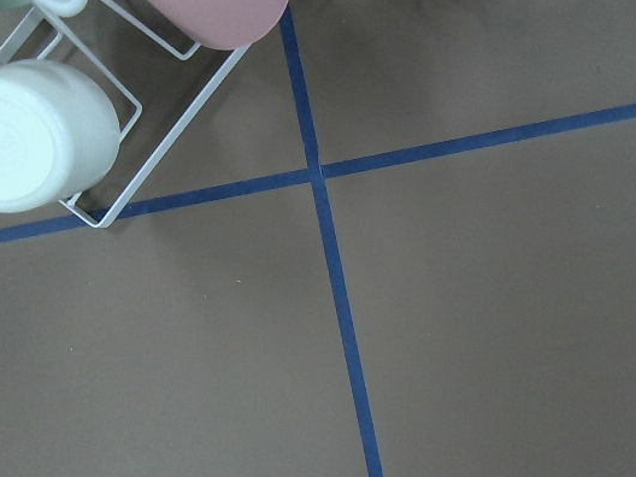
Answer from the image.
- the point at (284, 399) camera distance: 38.7 centimetres.
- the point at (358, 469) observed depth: 38.4 centimetres.
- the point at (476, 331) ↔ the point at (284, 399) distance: 14.0 centimetres.
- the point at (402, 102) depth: 38.5 centimetres.
